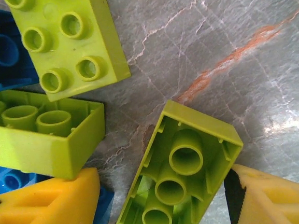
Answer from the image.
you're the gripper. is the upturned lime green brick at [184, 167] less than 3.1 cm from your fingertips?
yep
